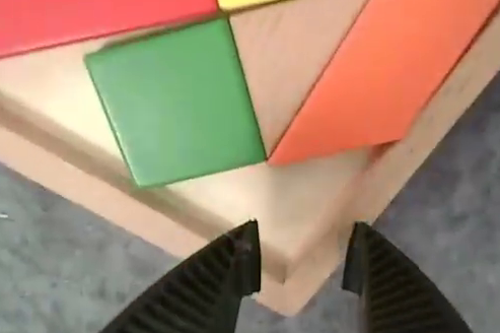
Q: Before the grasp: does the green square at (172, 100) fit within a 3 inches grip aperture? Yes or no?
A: yes
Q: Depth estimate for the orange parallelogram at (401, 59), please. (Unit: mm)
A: Somewhere near 107 millimeters.
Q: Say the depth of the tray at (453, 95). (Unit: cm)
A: I'd estimate 11.0 centimeters.
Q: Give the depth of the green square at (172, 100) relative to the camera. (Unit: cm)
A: About 11.0 centimeters.
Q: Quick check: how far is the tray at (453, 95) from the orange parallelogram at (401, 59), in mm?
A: Roughly 16 millimeters in a straight line.
